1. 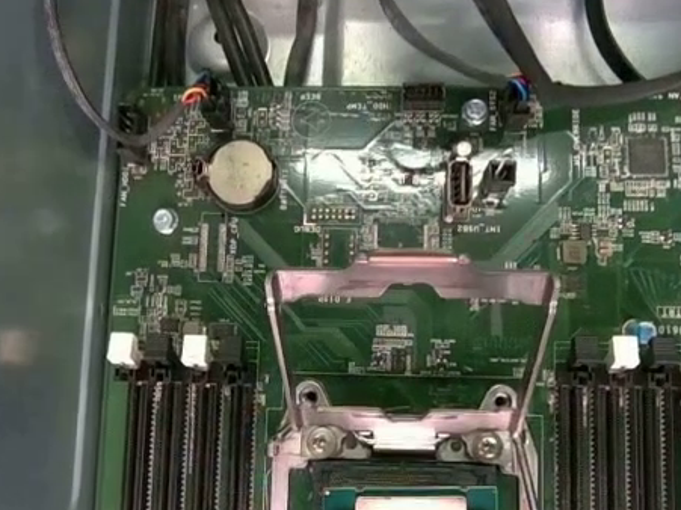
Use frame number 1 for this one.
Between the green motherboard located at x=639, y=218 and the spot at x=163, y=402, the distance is 15.0 centimeters.
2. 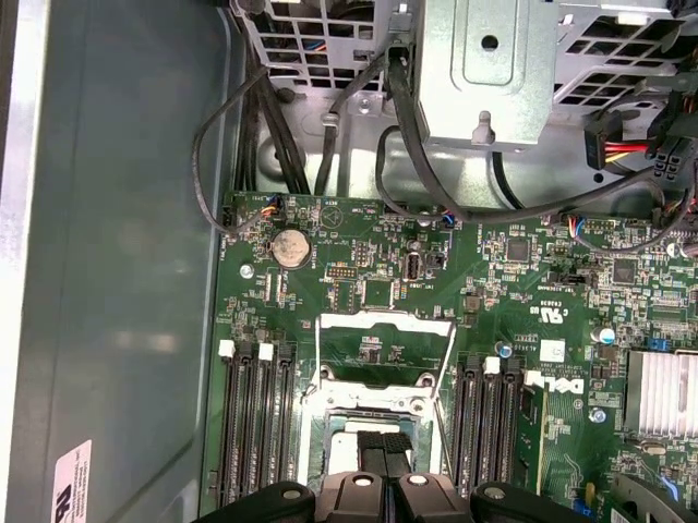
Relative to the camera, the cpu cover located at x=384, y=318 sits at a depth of 23.4 centimeters.
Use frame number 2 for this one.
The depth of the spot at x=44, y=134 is 10.5 centimeters.
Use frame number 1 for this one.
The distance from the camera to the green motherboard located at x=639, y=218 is 17.6 centimeters.
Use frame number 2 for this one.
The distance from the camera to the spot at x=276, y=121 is 24.6 centimeters.
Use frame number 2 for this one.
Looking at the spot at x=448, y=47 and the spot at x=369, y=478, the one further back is the spot at x=448, y=47.
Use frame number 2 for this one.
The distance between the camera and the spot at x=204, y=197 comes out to 21.8 centimeters.
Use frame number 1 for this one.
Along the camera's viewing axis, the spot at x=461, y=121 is 18.6 centimeters out.
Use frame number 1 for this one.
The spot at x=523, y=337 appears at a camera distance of 17.2 centimeters.
